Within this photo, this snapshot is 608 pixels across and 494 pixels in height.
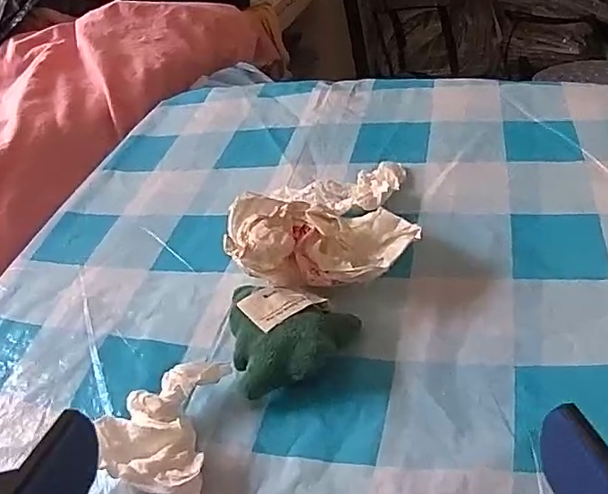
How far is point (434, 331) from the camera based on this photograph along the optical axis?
0.839 ft

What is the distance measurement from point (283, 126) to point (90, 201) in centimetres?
16.8

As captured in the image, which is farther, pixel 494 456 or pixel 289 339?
pixel 289 339

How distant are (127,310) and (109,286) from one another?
0.103 ft

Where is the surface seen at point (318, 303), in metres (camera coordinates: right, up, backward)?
(0.007, -0.026, -0.253)

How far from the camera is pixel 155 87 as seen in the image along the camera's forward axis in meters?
0.559

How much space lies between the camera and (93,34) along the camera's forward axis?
60.7 centimetres

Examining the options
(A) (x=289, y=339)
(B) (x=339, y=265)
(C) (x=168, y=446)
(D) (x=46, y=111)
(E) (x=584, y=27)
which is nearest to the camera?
(C) (x=168, y=446)

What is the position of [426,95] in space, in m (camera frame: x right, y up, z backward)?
(0.101, 0.126, -0.437)

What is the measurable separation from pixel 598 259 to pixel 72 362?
0.965 feet

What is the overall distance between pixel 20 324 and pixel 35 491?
27.5 centimetres

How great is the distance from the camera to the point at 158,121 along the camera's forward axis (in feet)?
1.656

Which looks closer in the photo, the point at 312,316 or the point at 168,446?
the point at 168,446

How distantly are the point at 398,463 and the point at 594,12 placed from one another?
1.407m

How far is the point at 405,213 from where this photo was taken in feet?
1.080

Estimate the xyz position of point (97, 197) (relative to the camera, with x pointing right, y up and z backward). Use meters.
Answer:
(-0.165, 0.040, -0.420)

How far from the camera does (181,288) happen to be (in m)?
0.318

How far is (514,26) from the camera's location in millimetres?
1257

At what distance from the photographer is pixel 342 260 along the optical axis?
10.78 inches

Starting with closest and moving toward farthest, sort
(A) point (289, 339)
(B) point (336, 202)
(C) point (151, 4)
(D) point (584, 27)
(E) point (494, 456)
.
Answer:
(E) point (494, 456) → (A) point (289, 339) → (B) point (336, 202) → (C) point (151, 4) → (D) point (584, 27)

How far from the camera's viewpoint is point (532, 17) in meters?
1.245

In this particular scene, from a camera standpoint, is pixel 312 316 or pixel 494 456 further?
pixel 312 316

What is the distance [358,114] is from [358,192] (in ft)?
0.393
